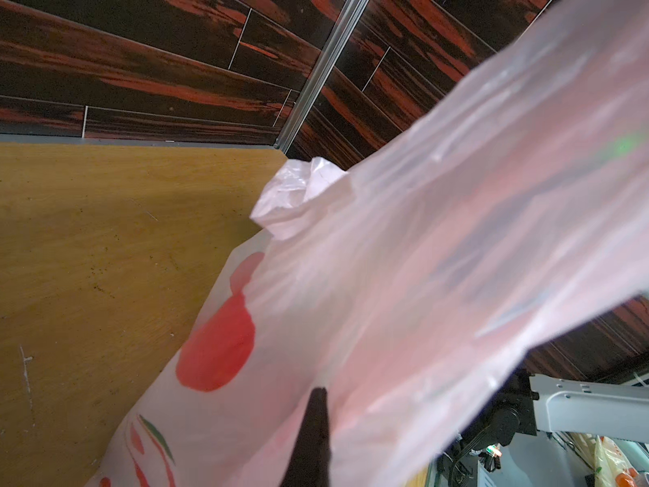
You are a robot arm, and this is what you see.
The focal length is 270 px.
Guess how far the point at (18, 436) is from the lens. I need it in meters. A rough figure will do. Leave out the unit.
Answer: 0.22
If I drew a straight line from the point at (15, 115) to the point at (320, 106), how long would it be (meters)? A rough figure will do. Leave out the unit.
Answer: 0.62
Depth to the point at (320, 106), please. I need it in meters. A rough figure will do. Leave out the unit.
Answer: 0.80
